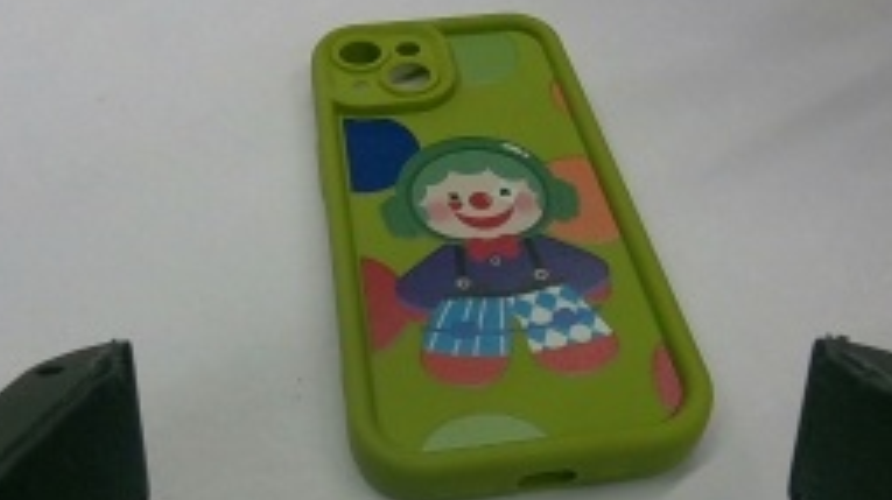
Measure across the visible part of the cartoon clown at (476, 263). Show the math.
True span ~ 4.1 cm
Edge pixels: (401, 276), (570, 247)
Span in the image = sqrt((570 - 401)**2 + (276 - 247)**2) = 171 px
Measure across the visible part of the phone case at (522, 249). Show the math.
True span ~ 7.5 cm
Edge pixels: (334, 271), (644, 236)
Span in the image = sqrt((644 - 334)**2 + (271 - 236)**2) = 312 px
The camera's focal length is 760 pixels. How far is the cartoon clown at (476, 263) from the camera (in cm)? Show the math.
Depth = focal length * true span / span in the image = 760 * 4.1 / 171 = 18.2 cm
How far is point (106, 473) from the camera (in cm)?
8.1
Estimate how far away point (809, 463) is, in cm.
8.4
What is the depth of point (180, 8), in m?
0.27
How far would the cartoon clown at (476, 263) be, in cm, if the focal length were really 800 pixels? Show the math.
Depth = focal length * true span / span in the image = 800 * 4.1 / 171 = 19.2 cm
